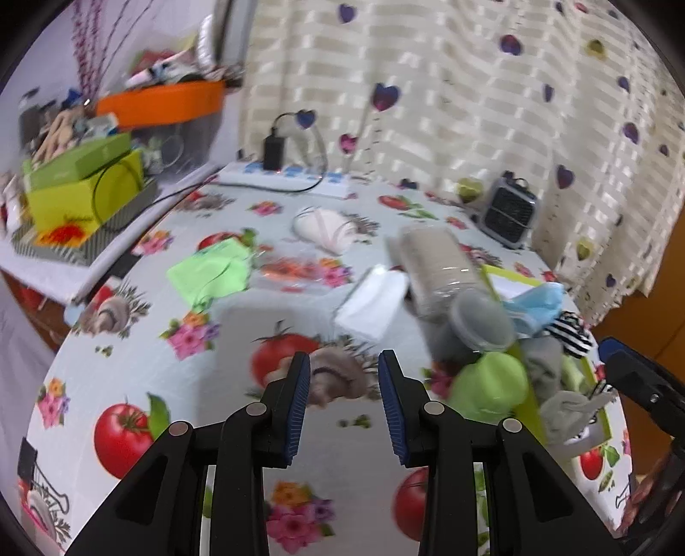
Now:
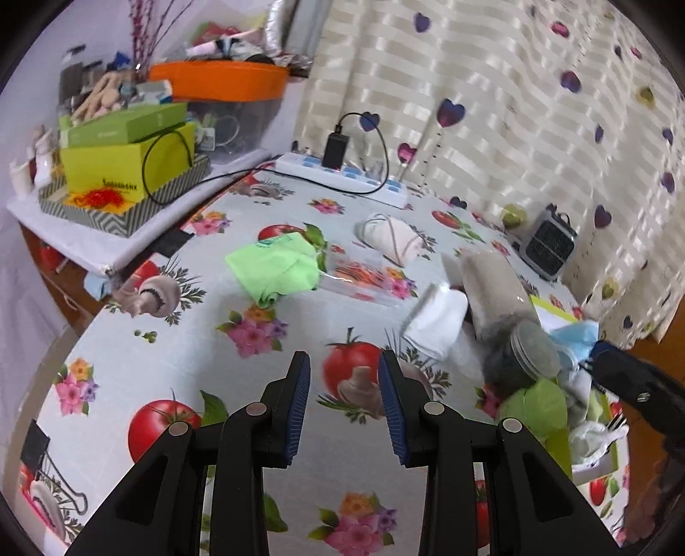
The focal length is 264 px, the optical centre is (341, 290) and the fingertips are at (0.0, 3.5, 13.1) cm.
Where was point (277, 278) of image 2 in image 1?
[211, 283]
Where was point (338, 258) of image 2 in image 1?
[266, 256]
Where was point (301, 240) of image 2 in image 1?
[235, 244]
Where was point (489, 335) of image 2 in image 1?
[430, 312]
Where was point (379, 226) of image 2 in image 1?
[308, 219]
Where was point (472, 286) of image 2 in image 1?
[411, 264]
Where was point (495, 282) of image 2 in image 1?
[433, 257]
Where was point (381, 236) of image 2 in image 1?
[311, 228]
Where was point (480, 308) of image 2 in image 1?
[419, 285]
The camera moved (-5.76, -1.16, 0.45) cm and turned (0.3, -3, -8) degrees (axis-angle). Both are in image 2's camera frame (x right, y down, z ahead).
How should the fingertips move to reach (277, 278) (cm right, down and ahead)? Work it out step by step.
In image 1: (211, 283)
Lens distortion: too large to triangulate
Depth by eye ≈ 24.9 cm
Right of the camera ≈ -6.2 cm
Down from the camera ≈ -1.2 cm
Offset = (right, down, depth) − fingertips = (-6.2, -1.2, 24.9) − (0.0, 3.5, 13.1) = (-6.2, -4.7, 11.8) cm
Between the fingers? no
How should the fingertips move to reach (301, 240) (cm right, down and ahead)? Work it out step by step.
In image 1: (235, 244)
Lens distortion: too large to triangulate
Depth by eye ≈ 31.0 cm
Right of the camera ≈ -4.8 cm
Down from the camera ≈ -6.0 cm
Offset = (right, down, depth) − fingertips = (-4.8, -6.0, 31.0) − (0.0, 3.5, 13.1) = (-4.8, -9.5, 17.9) cm
Between the fingers? no
